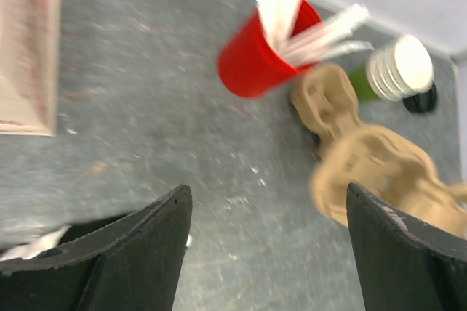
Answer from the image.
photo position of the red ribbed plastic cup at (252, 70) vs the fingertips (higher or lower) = higher
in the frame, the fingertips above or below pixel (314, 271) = above
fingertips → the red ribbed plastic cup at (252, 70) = 32 cm
